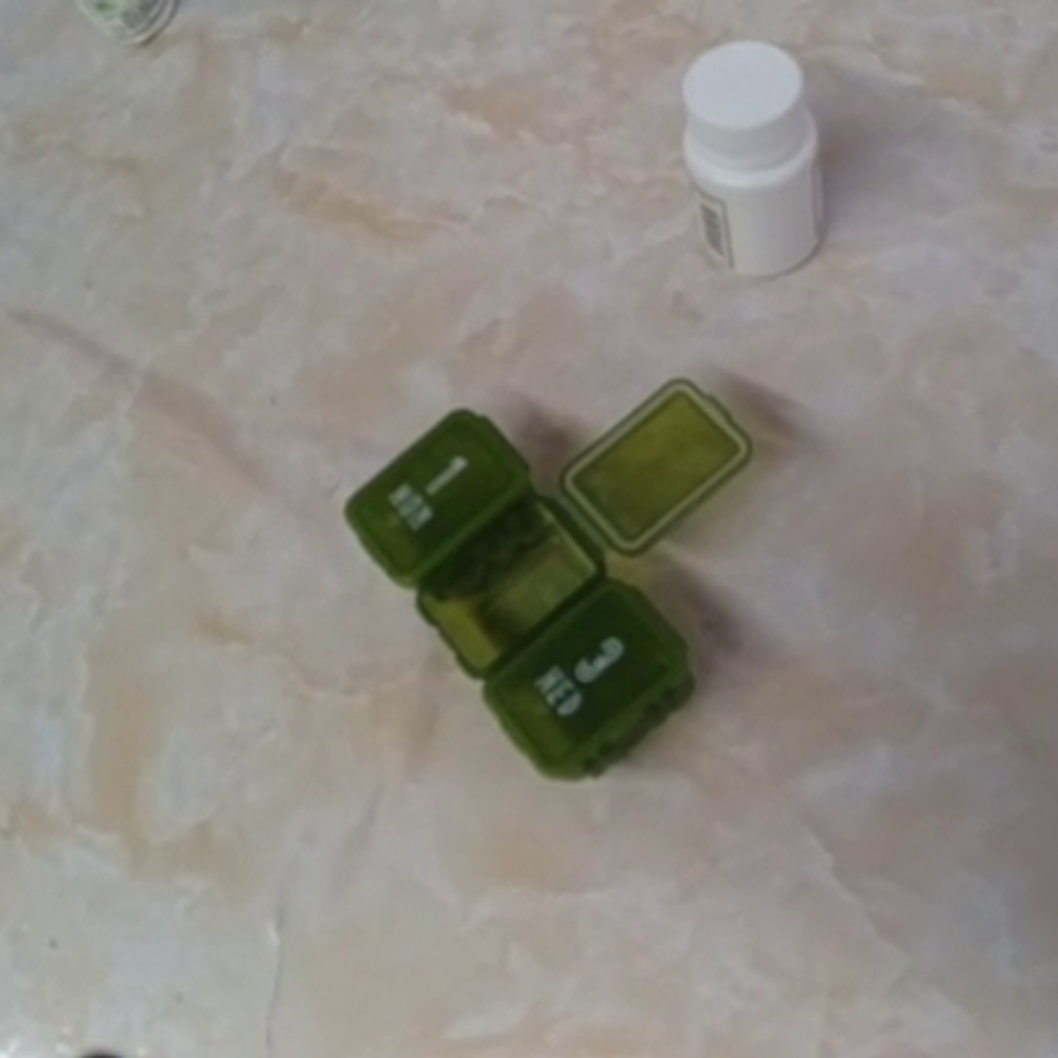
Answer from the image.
Teleop here, how wide is the small white bottle at <752, 137> so I can set the jaws? Use mm. Just the number.

32

Figure out the length of the lid at <678, 446>. Use mm. Just the number.

40

